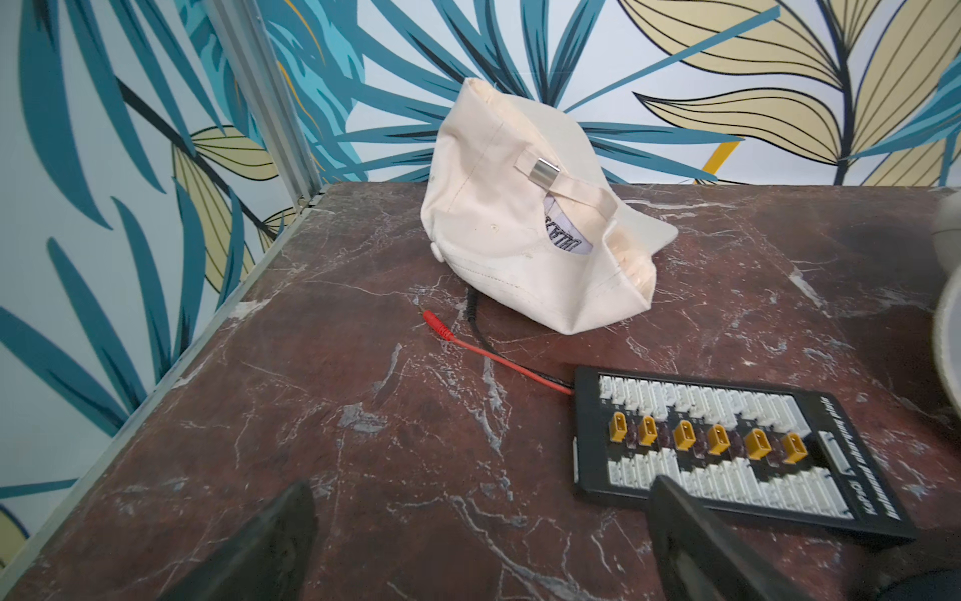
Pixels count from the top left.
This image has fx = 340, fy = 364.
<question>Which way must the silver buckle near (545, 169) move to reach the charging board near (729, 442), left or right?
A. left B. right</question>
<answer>B</answer>
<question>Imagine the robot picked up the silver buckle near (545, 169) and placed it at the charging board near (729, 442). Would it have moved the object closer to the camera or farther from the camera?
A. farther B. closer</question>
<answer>B</answer>
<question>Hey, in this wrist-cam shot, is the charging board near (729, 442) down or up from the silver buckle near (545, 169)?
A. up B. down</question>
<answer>B</answer>
